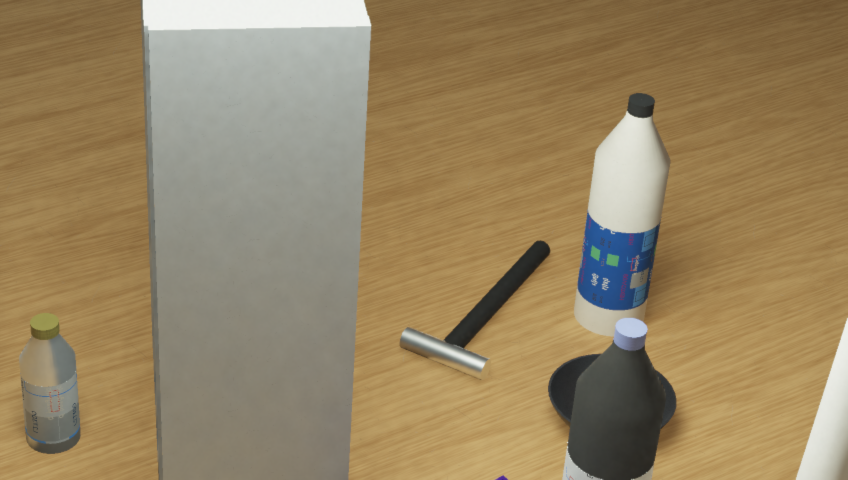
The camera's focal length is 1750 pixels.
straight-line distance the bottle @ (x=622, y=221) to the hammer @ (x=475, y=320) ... 0.7 feet
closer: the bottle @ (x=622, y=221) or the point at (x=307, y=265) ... The point at (x=307, y=265)
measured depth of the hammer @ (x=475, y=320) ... 7.0 feet
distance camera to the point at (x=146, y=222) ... 7.5 feet
